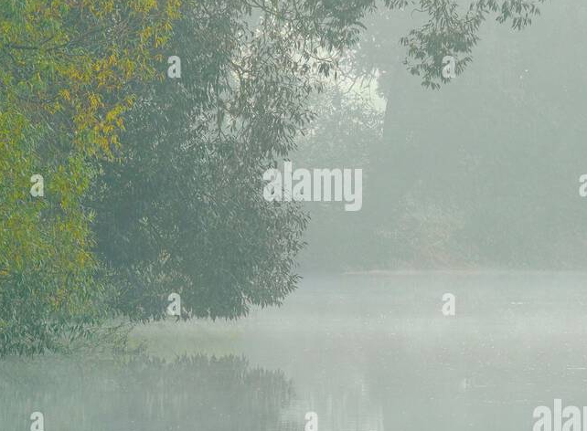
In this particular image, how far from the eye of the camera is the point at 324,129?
229 feet

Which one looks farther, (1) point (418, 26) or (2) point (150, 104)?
(1) point (418, 26)

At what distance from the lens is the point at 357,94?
71895 millimetres

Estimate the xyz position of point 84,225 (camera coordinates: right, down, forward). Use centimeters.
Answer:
(-300, 14, 2287)

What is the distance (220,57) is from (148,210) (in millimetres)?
2787

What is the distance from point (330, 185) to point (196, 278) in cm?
4122

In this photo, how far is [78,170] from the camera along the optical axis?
69.7 feet

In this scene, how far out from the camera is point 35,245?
20.1 meters

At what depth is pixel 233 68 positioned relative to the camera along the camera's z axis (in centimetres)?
2762

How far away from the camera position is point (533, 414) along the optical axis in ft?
65.3

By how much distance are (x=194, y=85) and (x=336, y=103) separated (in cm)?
4528

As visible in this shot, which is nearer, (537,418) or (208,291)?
(537,418)

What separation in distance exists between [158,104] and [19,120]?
21.1 feet

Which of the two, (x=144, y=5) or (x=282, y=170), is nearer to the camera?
(x=144, y=5)

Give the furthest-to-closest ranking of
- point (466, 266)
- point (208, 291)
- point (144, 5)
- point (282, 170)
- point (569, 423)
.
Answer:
point (466, 266) > point (282, 170) > point (208, 291) > point (144, 5) > point (569, 423)

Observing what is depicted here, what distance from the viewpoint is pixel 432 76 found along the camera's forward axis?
1028 inches

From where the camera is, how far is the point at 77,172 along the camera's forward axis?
2118 cm

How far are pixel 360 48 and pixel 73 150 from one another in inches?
1906

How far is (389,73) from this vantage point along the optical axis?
7164 centimetres

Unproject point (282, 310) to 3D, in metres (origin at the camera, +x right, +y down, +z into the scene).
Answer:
(-0.30, 2.55, 42.33)

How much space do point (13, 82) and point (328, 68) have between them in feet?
24.7

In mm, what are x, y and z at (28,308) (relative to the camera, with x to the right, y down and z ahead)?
(-3613, 1267, 21738)

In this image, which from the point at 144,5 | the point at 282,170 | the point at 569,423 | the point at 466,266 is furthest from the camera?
the point at 466,266
